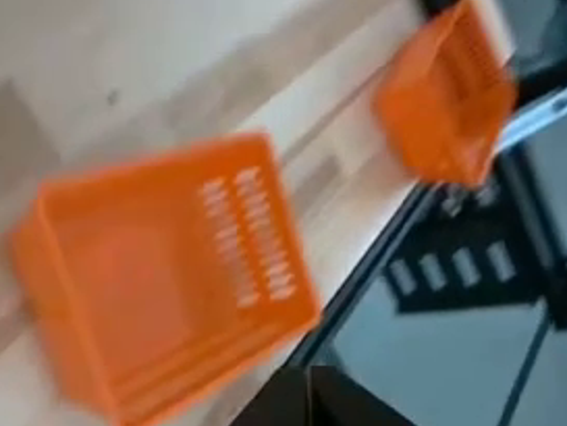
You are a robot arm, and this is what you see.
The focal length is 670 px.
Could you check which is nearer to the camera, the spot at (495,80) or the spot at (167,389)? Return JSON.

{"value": "spot at (167,389)"}

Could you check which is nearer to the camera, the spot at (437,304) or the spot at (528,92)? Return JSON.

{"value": "spot at (528,92)"}

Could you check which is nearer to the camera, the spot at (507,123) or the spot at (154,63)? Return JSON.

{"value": "spot at (154,63)"}

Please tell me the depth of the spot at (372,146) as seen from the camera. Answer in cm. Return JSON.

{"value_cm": 57.1}

